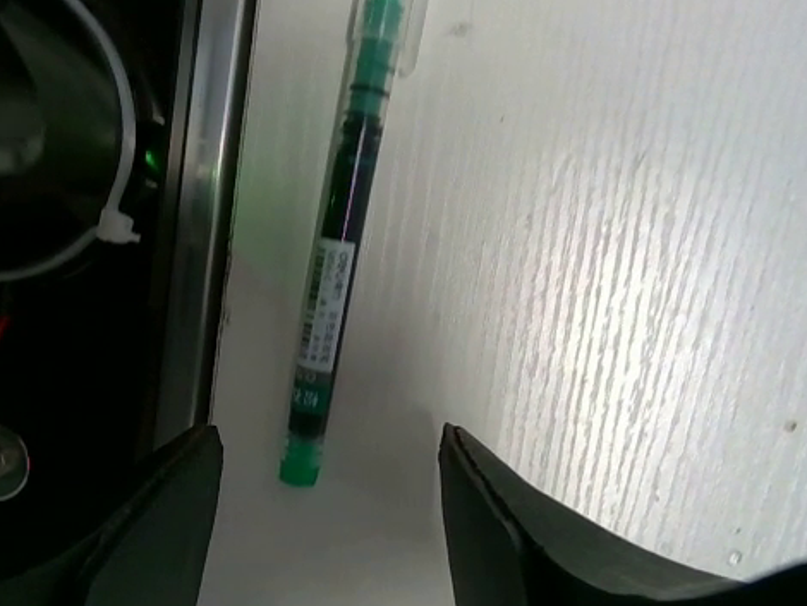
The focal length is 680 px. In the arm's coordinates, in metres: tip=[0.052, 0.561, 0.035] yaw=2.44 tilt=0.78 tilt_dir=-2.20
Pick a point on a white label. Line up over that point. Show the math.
White label: at (332, 270)
Spot straight below the gripper: (336, 427)
Gap right in the image ≈ 0.000 m
Gap up in the image ≈ 0.038 m
Image right, in the arm's axes = (cos(yaw), sin(yaw)) = (cos(2.44), sin(2.44)) = (-0.764, 0.645)
Image up, in the arm's axes = (-sin(yaw), cos(yaw)) = (-0.645, -0.764)
Move = gap right × image right + gap up × image up = 0.000 × (-0.764, 0.645) + 0.038 × (-0.645, -0.764) = (-0.025, -0.029) m
Goal = tip + move = (0.052, 0.561) + (-0.025, -0.029) = (0.027, 0.532) m
Distance to move = √((-0.025)² + (-0.029)²) = 0.038 m
Lined up already (within 0.02 m)? 0.038 ≥ 0.02, so no
